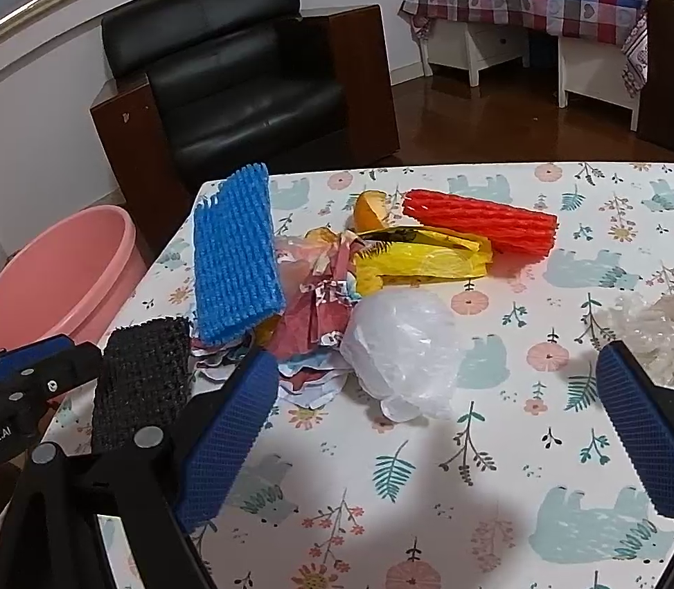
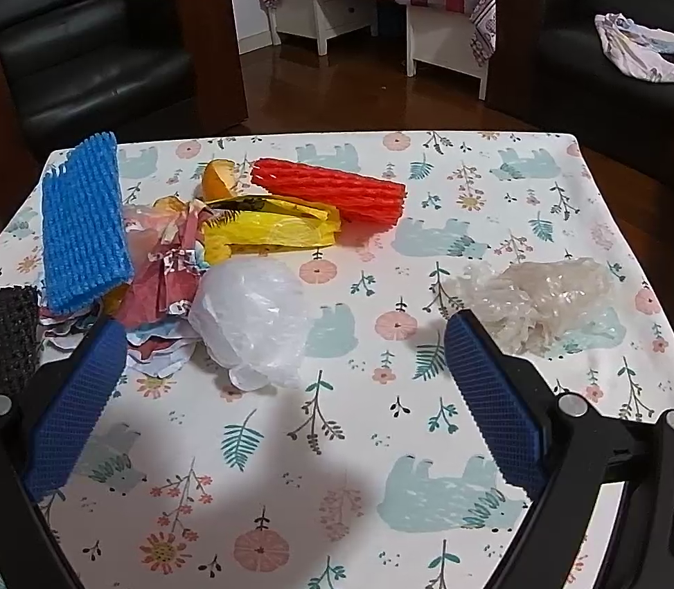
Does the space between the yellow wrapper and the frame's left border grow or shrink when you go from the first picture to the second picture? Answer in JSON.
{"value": "shrink"}
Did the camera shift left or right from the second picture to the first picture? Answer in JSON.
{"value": "left"}
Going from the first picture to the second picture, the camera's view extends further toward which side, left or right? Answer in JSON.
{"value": "right"}
